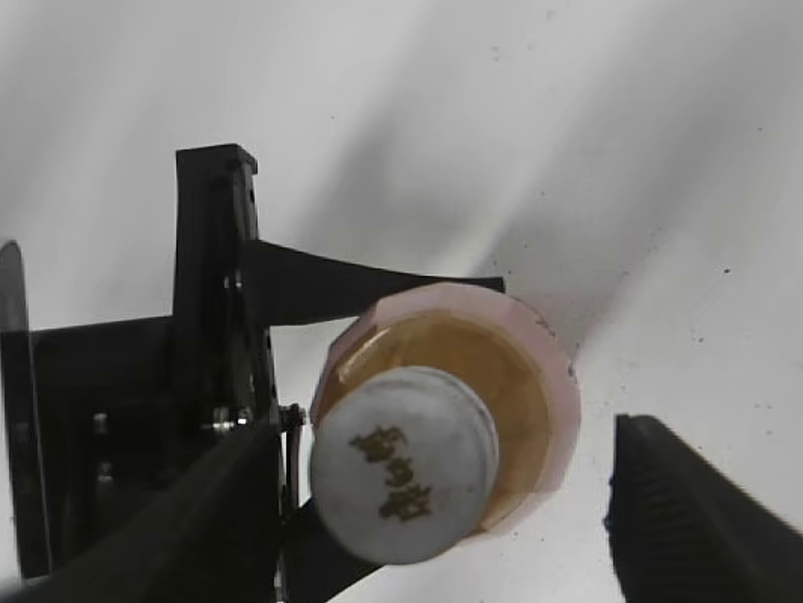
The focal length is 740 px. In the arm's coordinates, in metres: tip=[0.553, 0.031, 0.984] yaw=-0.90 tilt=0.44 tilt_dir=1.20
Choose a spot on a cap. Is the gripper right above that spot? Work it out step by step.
Cap: at (403, 486)
Going straight down, the gripper lands at: (447, 475)
Gap right in the picture ≈ -0.004 m
Gap up in the picture ≈ 0.001 m
Picture right, in the arm's axes = (cos(yaw), sin(yaw)) = (cos(-0.90), sin(-0.90)) = (0.622, -0.783)
Picture up, in the arm's axes = (-sin(yaw), cos(yaw)) = (0.783, 0.622)
Move = gap right × picture right + gap up × picture up = -0.004 × (0.622, -0.783) + 0.001 × (0.783, 0.622) = (-0.002, 0.004) m
Goal = tip + move = (0.553, 0.031) + (-0.002, 0.004) = (0.551, 0.035) m
Distance to move = √((-0.002)² + 0.004²) = 0.004 m
Lined up (within 0.02 m)? 0.004 < 0.02, so yes
